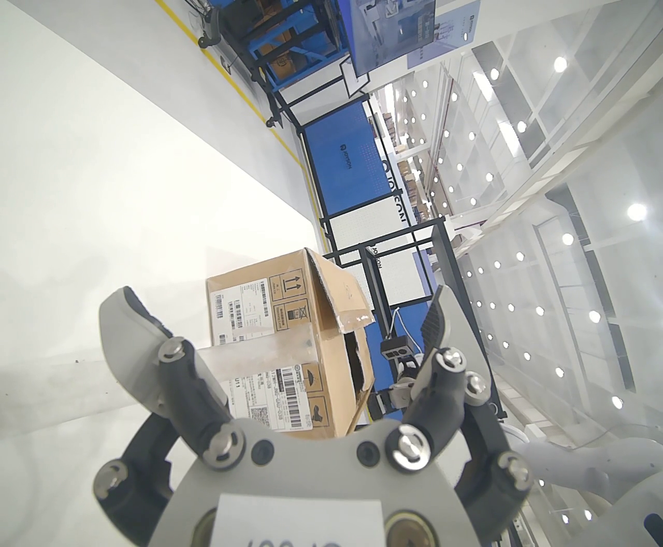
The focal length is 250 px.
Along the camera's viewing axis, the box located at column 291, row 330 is 11.2 inches out.
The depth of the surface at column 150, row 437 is 3.0 inches.
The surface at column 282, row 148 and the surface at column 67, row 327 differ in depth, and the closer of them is the surface at column 67, row 327.
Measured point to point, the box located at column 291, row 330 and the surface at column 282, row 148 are 119.7 inches apart.
